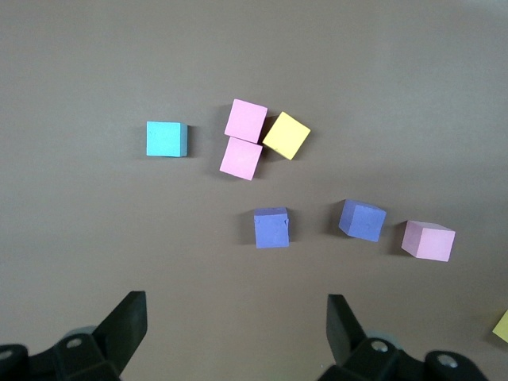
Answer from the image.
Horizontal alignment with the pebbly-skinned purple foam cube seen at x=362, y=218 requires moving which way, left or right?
right
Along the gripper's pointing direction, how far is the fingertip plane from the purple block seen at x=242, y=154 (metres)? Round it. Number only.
0.39
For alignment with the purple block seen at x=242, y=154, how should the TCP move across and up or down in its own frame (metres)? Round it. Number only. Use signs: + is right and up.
-0.02, 0.10
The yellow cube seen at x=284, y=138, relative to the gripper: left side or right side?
right
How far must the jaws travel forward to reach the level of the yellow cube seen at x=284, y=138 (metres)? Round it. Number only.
0.39
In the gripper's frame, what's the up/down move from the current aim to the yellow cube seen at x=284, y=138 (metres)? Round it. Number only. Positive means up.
0.13
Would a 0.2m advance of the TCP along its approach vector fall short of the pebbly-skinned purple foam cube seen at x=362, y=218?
Yep
